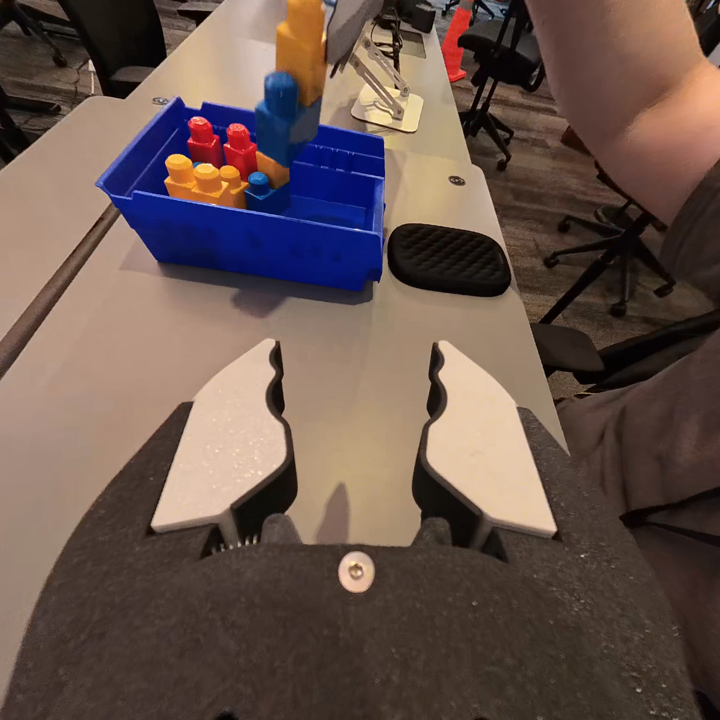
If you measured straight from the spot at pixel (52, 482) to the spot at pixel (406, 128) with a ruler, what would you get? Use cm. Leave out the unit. 90.9
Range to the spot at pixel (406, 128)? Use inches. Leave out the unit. 29.2
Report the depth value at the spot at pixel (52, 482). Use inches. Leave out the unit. 9.8
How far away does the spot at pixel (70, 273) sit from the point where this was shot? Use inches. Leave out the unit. 14.0
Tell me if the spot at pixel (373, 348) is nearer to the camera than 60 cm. Yes.
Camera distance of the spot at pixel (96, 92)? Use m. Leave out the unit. 1.802
